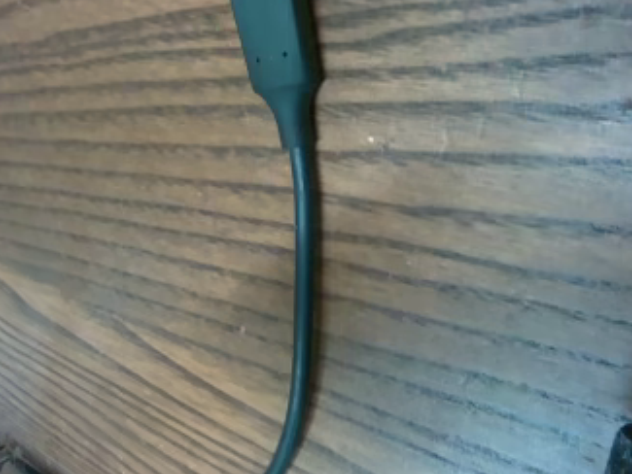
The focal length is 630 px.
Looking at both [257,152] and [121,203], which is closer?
[257,152]

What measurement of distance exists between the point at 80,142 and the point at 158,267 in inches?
1.65

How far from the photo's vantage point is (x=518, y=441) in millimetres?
119

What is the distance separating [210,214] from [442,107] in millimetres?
64

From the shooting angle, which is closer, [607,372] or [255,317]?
[607,372]

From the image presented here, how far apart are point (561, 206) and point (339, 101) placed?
0.046 meters

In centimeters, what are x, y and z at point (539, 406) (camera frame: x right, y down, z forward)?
(4.0, 3.1, 11.5)

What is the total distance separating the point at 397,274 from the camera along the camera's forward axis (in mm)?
125

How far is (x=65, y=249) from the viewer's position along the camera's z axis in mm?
189

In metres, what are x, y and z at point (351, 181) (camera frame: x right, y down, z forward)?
(0.007, -0.011, 0.126)

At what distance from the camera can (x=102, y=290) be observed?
0.600ft

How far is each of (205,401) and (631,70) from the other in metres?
0.127

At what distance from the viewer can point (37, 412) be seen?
0.223 metres

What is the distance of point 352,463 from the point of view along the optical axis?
144 millimetres

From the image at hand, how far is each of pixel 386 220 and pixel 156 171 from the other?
2.55 inches

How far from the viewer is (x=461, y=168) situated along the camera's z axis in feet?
0.369

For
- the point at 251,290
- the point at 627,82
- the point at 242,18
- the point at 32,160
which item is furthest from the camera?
the point at 32,160

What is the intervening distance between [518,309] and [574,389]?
0.016 m

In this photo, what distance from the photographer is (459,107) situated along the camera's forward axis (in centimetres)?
11.0

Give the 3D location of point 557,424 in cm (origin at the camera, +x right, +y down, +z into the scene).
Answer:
(4.3, 3.4, 11.4)

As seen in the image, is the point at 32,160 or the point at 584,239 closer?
the point at 584,239

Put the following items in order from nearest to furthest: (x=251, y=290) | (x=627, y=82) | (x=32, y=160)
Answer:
(x=627, y=82) → (x=251, y=290) → (x=32, y=160)

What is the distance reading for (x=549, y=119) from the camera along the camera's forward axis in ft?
0.335
